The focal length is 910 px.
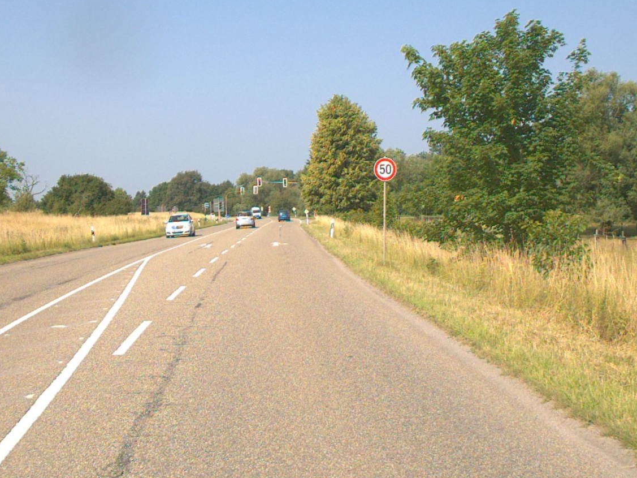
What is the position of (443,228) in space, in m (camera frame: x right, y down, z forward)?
(3.26, -0.26, 24.18)

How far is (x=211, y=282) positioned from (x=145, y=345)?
9248mm

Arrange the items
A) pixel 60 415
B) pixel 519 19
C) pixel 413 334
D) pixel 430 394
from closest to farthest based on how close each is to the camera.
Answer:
pixel 60 415 < pixel 430 394 < pixel 413 334 < pixel 519 19

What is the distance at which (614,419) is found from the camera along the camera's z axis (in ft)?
22.3

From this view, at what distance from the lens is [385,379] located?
8617 mm

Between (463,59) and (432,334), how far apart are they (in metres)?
12.4

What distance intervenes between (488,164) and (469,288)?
4.57 metres

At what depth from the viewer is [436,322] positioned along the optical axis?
1303cm

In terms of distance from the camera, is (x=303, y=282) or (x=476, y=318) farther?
(x=303, y=282)

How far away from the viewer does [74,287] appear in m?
18.5

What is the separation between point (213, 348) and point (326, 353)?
130 centimetres

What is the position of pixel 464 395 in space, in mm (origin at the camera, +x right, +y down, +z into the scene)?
(1260, 1283, 8023)

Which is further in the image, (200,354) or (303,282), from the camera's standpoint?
(303,282)

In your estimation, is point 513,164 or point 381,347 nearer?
point 381,347

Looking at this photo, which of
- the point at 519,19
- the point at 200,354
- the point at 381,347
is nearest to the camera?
the point at 200,354

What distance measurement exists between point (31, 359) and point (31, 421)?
2.88m

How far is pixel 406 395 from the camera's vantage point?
315 inches

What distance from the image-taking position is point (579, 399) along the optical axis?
744 cm

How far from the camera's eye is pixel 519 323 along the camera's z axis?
1279cm

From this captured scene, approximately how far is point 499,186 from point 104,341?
1403cm

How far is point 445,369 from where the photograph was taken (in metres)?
9.27

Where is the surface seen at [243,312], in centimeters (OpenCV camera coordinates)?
(-114, 107, 1396)

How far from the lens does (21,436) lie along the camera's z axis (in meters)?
6.19
